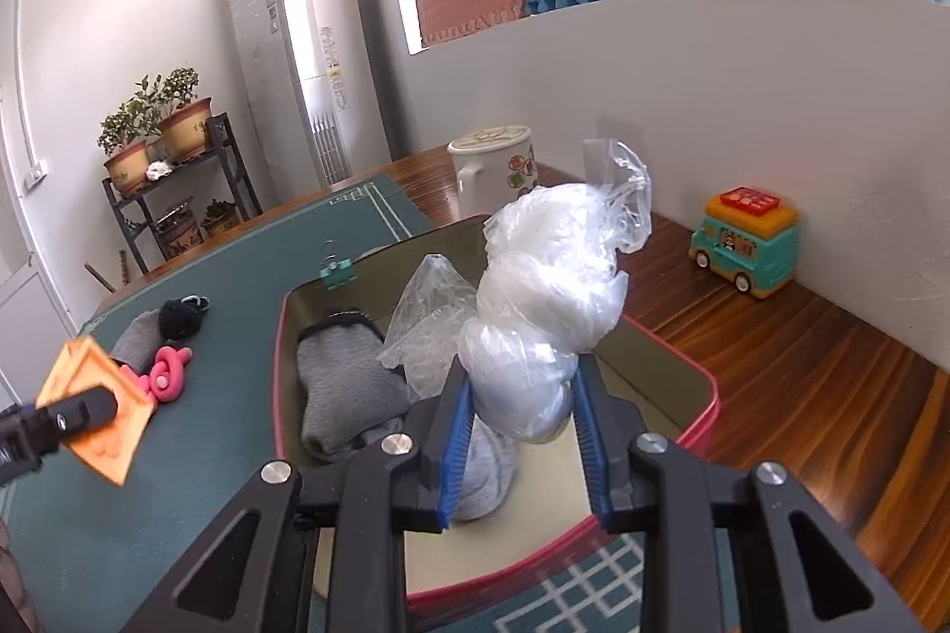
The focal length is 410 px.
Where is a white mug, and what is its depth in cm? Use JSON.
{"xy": [494, 172], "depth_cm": 36.2}
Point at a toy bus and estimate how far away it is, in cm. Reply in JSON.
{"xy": [746, 241], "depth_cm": 26.0}
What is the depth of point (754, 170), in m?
0.28
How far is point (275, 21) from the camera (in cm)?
98.4
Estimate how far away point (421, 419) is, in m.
0.09
